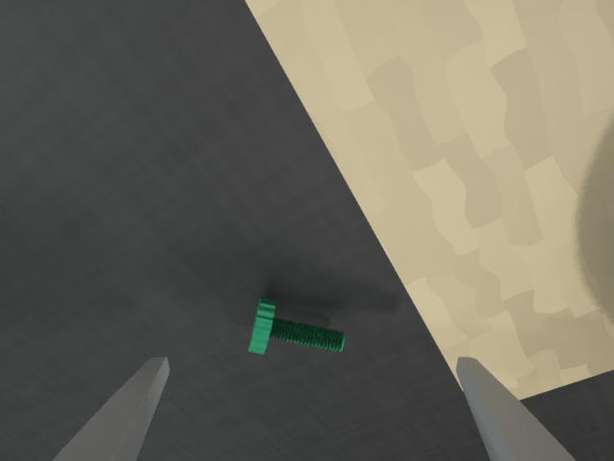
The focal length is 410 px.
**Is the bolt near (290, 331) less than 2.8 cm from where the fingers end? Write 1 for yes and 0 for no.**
1

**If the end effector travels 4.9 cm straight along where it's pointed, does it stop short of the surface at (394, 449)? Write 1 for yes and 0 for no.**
0

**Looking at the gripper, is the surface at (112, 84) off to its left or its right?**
left

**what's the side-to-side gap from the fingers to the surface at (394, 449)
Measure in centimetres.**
right by 4.0

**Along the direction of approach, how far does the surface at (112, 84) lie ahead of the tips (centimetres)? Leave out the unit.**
2.4

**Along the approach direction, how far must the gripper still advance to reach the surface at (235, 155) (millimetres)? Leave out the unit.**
25

